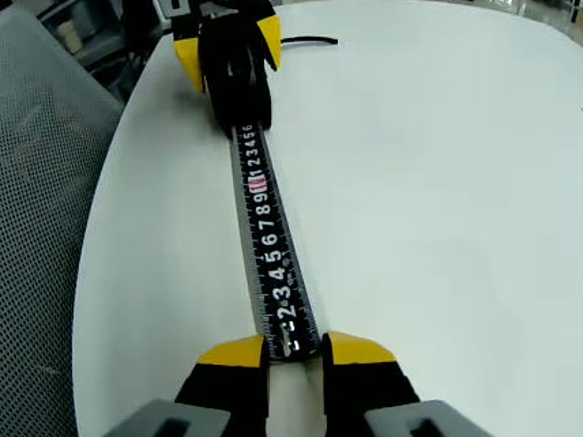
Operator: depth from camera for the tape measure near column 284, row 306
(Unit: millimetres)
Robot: Approximately 120 mm
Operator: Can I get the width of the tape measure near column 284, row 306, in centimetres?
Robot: Approximately 2.5 cm
